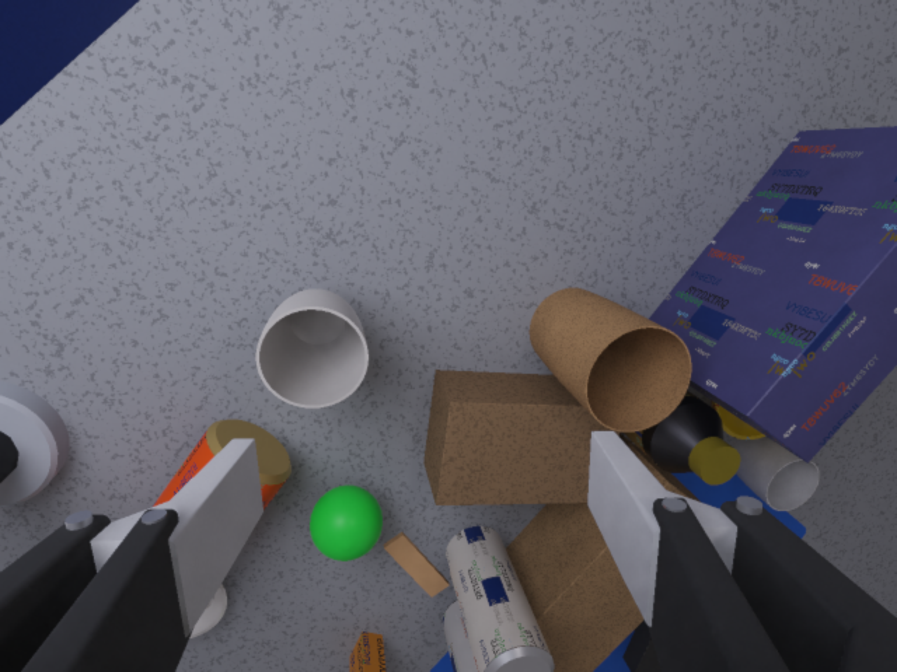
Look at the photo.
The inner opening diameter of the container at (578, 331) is 2.8 inches.
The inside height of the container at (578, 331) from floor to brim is 4.0 inches.
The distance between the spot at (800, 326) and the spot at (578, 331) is 5.2 inches.
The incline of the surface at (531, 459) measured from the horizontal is 0°.
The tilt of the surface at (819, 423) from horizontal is 0°.
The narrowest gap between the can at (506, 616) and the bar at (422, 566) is 0.5 inches.
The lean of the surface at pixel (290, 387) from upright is 1°.
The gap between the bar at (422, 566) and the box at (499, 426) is 2.8 inches.
